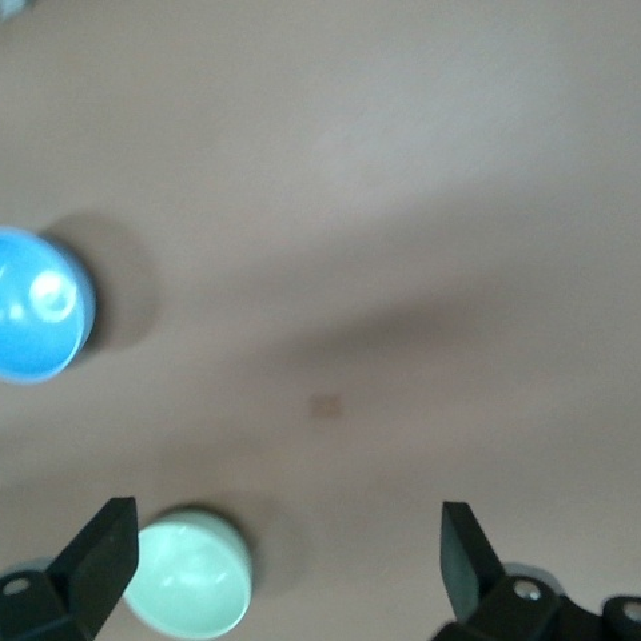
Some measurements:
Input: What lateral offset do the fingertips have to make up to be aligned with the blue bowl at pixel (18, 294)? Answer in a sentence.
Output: Seen from the wrist camera, the blue bowl at pixel (18, 294) is offset from the fingertips by 28.1 centimetres left.
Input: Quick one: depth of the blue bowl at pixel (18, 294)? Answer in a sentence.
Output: In camera coordinates, the blue bowl at pixel (18, 294) has a depth of 48.9 centimetres.
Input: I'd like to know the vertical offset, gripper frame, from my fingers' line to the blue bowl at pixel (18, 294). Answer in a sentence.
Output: Aligning the fingers with the blue bowl at pixel (18, 294), as seen in the wrist camera, takes a vertical move of 4.8 centimetres up.
